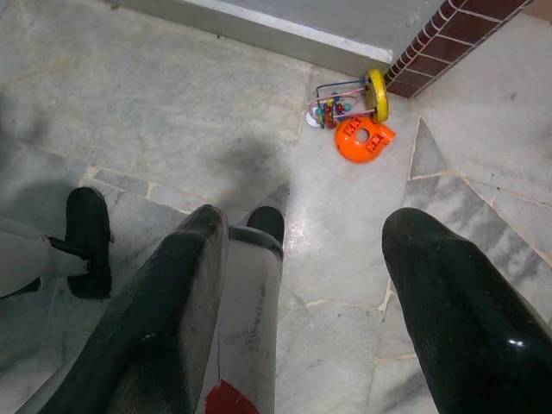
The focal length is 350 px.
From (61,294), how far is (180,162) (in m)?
0.321

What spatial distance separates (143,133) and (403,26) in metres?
0.455

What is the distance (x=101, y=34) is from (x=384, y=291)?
69.1 cm

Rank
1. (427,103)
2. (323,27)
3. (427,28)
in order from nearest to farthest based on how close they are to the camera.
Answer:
(427,28) → (323,27) → (427,103)

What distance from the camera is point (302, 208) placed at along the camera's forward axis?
24.77 inches

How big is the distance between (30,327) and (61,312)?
0.198 ft

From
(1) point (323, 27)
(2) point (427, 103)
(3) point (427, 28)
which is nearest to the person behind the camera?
(3) point (427, 28)

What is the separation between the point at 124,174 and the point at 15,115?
8.83 inches

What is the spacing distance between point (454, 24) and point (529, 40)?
14.18 inches

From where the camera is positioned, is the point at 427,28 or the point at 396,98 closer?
the point at 427,28

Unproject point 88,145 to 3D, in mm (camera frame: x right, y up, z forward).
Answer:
(-336, 105, 629)

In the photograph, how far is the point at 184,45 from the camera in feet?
2.055

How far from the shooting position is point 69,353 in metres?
0.627

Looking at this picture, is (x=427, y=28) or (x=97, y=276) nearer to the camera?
(x=427, y=28)

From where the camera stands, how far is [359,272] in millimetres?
629

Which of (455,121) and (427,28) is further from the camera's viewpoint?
(455,121)

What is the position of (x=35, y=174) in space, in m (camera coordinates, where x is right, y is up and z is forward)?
(-0.432, 0.052, 0.629)

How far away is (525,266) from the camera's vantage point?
630 mm

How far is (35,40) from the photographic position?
62.6 cm

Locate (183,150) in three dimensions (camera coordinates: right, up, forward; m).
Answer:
(-0.164, 0.095, 0.629)

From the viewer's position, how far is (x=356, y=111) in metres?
0.626

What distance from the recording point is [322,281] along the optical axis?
63.0 centimetres

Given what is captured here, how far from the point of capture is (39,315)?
626 mm
